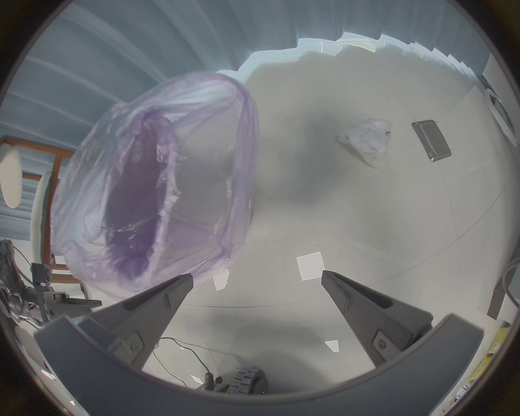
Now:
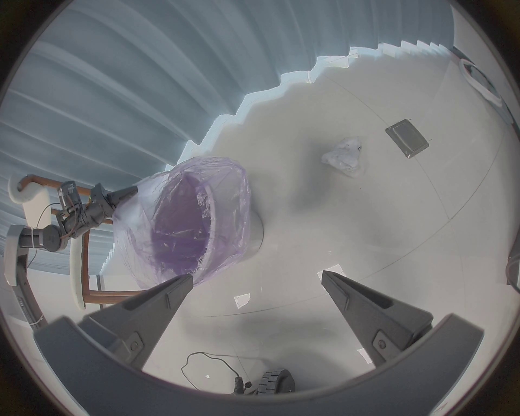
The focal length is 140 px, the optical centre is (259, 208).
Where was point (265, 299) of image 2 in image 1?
[245, 295]
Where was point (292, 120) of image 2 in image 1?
[307, 87]
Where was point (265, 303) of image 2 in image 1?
[245, 300]
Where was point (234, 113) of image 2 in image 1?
[236, 68]
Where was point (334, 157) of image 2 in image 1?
[357, 137]
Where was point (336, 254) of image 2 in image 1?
[338, 255]
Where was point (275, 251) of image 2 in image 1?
[264, 241]
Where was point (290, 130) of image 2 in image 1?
[303, 96]
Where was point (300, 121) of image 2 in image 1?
[316, 89]
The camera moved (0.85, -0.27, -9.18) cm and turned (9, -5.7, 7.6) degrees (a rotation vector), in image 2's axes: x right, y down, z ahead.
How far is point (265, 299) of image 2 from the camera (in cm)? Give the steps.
Match in image 1: (245, 295)
Lens distortion: too large to triangulate
Depth by eye: about 37.4 cm
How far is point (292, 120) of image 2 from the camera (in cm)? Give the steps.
Match in image 1: (307, 87)
Lens distortion: too large to triangulate
Depth by eye: about 45.3 cm
